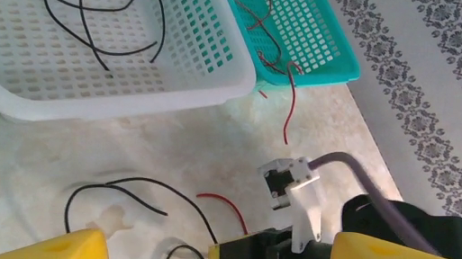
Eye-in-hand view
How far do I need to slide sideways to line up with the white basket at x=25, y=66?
Left: 0.183 m.
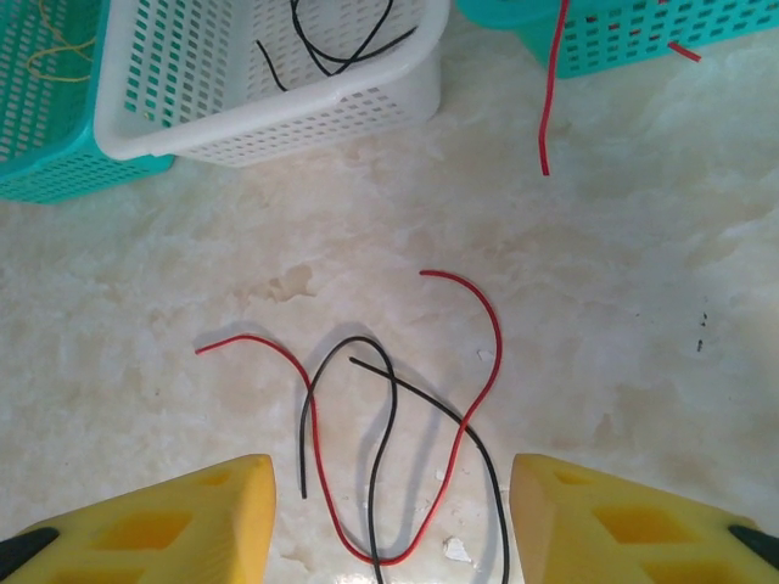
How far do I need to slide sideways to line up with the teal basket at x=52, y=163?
Left: 0.263 m.
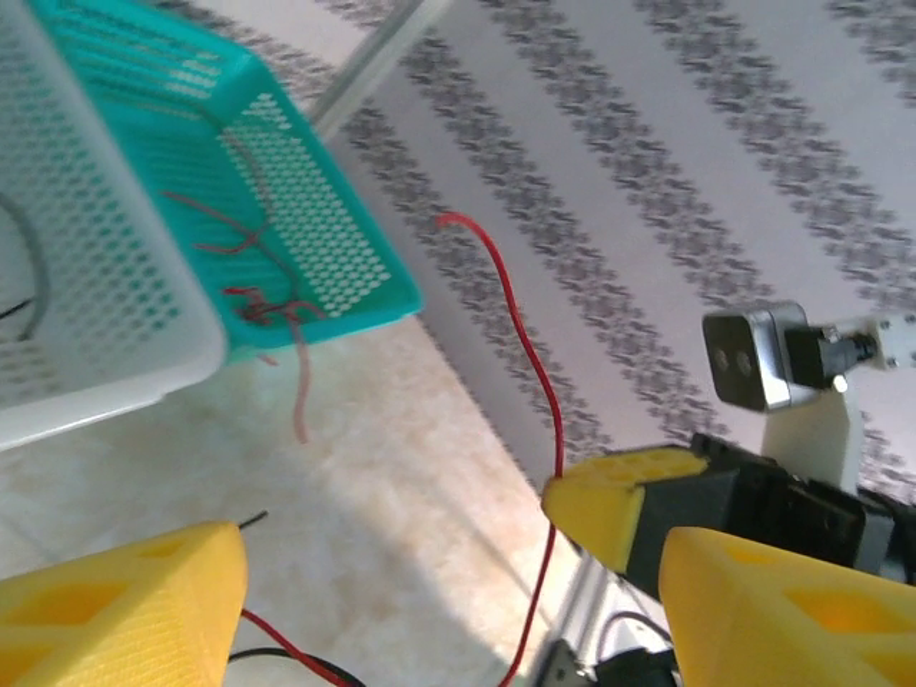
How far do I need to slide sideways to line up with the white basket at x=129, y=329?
Left: 0.207 m.
